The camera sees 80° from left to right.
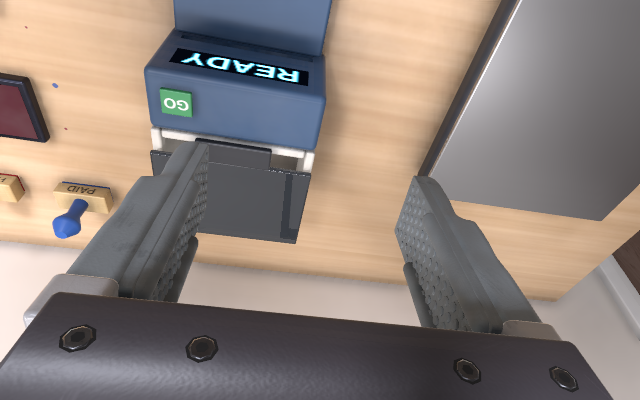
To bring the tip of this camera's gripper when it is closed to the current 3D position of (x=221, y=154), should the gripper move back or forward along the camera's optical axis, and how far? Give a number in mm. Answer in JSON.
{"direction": "forward", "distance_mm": 148}

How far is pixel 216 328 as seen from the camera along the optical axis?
6.2 cm

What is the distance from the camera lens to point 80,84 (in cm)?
35.9

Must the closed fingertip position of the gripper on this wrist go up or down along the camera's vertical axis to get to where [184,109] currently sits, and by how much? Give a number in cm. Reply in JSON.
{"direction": "up", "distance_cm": 6.2}

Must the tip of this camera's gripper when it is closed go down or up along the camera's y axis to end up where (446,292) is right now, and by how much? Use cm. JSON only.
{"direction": "down", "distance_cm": 3.1}

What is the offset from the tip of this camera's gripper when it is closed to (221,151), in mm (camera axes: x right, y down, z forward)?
(-73, -34, 146)

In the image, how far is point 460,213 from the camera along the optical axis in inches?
18.93

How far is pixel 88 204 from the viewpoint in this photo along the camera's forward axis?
1.448 feet

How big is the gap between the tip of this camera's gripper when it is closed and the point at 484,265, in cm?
7.3

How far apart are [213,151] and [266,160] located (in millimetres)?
42

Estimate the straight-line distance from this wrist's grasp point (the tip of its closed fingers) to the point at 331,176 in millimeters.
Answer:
286

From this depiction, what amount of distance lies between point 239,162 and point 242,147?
1.5cm

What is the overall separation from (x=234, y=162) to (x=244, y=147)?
0.017 metres

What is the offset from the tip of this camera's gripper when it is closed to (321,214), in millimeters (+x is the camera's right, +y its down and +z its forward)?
(6, 22, 329)

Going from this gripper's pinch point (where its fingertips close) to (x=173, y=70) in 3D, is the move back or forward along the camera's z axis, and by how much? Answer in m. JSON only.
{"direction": "forward", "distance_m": 0.110}

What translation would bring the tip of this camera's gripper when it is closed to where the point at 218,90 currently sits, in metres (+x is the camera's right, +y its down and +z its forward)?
(-0.068, -0.074, 0.117)

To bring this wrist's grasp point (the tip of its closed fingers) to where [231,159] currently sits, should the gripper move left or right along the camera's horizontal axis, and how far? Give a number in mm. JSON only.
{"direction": "left", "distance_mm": 66}

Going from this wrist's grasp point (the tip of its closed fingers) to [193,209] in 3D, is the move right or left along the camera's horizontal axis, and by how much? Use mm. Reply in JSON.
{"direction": "left", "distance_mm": 37}

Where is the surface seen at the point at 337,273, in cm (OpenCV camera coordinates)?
(2.6, 11.0, 57.1)

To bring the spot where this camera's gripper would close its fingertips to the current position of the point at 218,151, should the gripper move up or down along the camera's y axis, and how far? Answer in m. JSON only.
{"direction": "up", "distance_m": 0.034}
